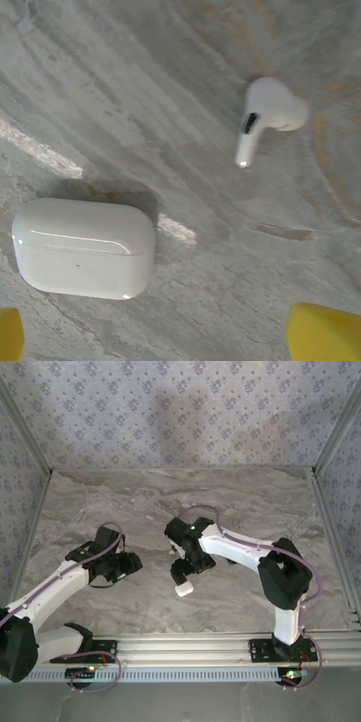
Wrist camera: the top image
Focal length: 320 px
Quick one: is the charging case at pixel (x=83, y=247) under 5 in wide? yes
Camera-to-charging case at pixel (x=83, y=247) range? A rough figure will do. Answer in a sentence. From where the picture was taken, the charging case at pixel (x=83, y=247) is about 5 in away.
